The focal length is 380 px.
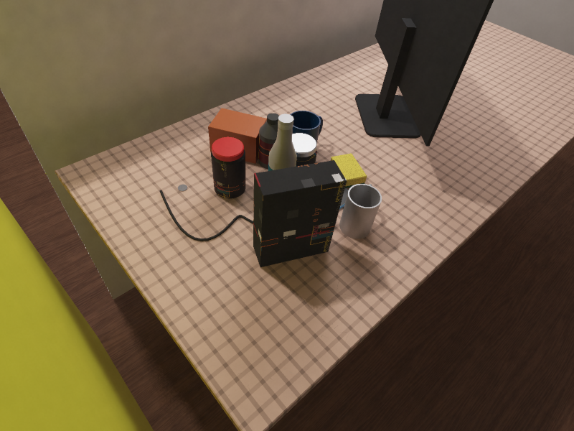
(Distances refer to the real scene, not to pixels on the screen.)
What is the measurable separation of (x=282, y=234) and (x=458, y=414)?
44.76 inches

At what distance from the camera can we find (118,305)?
1568 millimetres

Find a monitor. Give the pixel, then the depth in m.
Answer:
[420,64], 0.945 m

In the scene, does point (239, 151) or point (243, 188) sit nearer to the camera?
point (239, 151)

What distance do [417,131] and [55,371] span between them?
107.3 cm

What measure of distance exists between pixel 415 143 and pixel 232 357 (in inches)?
31.12

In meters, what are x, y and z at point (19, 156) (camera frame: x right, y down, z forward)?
(-1.457, -0.319, 2.095)

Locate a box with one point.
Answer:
[238,130]

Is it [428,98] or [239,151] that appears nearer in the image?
[239,151]

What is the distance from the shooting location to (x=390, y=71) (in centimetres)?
107.6

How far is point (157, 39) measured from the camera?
1042mm

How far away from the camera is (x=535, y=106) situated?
4.257 feet

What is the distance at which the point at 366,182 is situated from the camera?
3.238ft

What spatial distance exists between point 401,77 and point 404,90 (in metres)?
0.045

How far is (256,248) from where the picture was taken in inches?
31.16

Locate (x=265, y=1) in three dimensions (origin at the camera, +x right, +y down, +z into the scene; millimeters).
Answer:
(-66, -671, 1205)

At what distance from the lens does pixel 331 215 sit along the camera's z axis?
28.96 inches

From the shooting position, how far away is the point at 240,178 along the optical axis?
2.868 feet

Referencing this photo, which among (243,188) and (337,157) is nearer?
(243,188)
